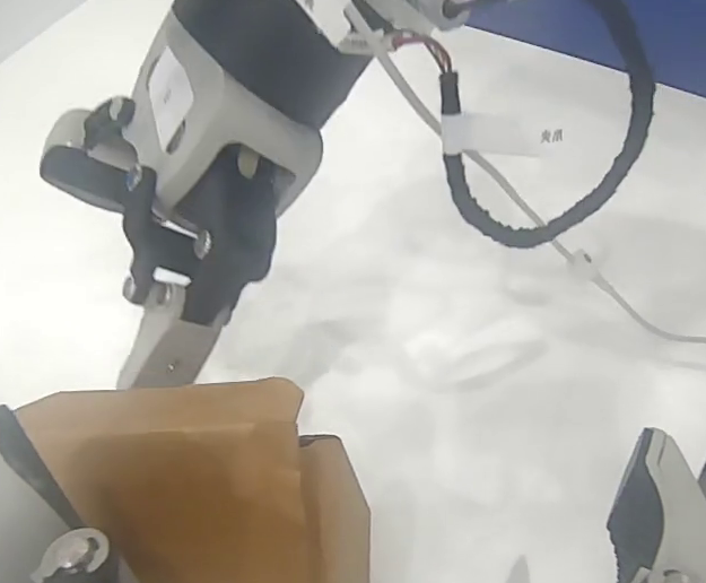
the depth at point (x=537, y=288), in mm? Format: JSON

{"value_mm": 285}

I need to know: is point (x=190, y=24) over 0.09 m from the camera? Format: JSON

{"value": true}

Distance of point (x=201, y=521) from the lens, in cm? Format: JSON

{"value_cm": 11.4}

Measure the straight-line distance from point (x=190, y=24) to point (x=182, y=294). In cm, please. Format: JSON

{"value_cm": 7.6}

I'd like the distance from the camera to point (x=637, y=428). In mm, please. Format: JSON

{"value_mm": 230}

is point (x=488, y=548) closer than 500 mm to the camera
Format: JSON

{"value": true}

